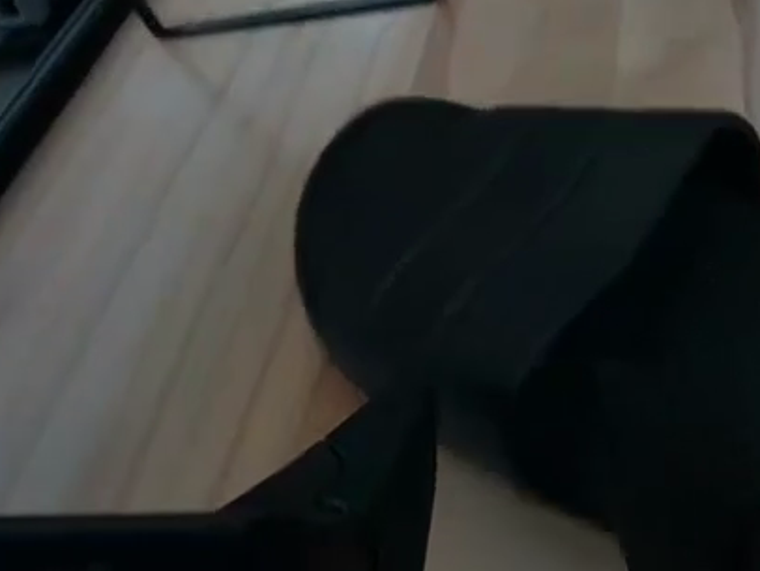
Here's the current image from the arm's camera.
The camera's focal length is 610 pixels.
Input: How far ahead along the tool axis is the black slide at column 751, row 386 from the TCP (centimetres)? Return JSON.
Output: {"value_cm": 2.4}
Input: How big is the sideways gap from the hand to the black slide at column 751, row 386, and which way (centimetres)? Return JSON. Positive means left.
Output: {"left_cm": -5.6}
